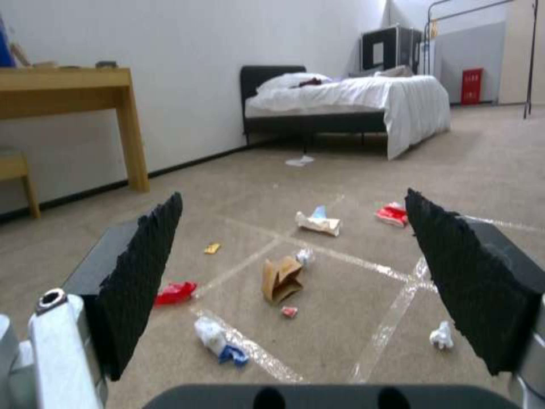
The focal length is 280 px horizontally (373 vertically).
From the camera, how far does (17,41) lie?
2.069m

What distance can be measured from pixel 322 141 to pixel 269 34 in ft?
4.691

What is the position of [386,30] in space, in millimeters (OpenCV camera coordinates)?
(2209, -2543, 5404)

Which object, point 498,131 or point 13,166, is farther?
point 498,131

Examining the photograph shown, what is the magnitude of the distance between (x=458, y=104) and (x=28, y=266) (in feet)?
23.545

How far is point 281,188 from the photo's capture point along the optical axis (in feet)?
6.785

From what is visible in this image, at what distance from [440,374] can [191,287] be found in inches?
30.79

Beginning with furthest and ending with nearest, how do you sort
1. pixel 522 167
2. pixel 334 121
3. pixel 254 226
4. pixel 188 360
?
1. pixel 334 121
2. pixel 522 167
3. pixel 254 226
4. pixel 188 360

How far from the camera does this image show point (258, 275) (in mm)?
1089

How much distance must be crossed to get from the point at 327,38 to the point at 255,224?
436.8cm

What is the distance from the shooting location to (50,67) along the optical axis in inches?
76.94

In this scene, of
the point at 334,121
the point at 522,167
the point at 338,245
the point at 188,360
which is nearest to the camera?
the point at 188,360

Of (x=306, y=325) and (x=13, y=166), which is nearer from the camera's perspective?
(x=306, y=325)

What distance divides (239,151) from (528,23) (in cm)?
541.4

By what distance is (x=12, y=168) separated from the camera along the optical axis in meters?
1.909

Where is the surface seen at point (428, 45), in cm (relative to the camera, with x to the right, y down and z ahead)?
(316.3, -242.5, 563.0)

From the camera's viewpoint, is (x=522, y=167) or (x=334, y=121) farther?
(x=334, y=121)

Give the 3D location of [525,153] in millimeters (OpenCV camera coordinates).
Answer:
(2012, -295, 2203)

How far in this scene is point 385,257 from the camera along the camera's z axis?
3.604 ft

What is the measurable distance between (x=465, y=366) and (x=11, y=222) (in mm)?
2768

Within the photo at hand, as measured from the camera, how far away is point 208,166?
310.1cm

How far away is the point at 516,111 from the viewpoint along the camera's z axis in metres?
4.133

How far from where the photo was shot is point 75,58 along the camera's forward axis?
232.7cm
